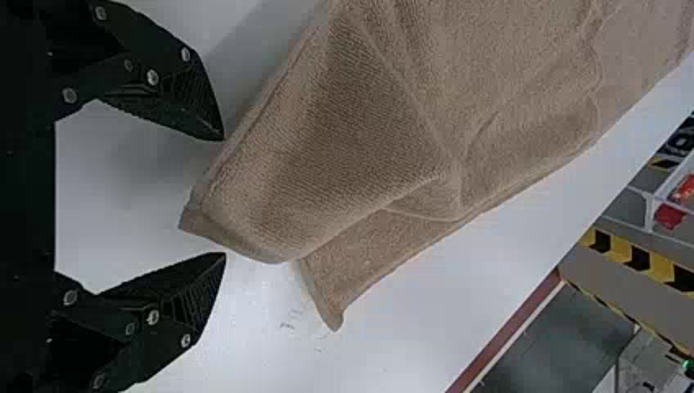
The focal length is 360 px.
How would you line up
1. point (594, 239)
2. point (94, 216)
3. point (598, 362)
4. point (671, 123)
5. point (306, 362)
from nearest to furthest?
point (94, 216) < point (306, 362) < point (671, 123) < point (594, 239) < point (598, 362)

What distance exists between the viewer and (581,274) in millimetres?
2421

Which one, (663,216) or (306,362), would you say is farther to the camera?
(663,216)

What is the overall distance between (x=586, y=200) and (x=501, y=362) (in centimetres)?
281.1

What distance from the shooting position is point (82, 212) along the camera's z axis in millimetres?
190

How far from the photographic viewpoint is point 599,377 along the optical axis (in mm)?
5112

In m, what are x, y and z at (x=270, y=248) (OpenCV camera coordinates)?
(-0.049, 0.032, 0.214)

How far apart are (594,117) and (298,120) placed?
0.34 metres

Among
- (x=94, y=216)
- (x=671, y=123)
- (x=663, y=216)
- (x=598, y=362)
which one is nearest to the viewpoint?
(x=94, y=216)

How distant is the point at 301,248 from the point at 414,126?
0.341 feet

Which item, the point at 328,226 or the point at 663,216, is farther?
the point at 663,216

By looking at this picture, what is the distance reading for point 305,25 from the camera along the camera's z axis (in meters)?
0.22

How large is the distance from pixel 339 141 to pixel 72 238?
158 millimetres

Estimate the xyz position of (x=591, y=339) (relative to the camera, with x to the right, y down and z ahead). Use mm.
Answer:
(2764, 1673, 4065)

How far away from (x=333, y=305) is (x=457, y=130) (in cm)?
17.6

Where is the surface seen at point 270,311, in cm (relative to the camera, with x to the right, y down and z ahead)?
(-6.2, 9.0, 27.1)

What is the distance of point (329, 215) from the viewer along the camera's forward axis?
22.0 centimetres

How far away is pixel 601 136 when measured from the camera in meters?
0.46

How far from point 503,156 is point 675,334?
2.61 meters

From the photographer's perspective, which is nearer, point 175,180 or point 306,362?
point 175,180

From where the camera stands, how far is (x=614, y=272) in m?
2.11

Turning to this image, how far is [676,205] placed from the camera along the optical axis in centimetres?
160.1

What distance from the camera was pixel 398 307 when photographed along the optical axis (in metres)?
0.36
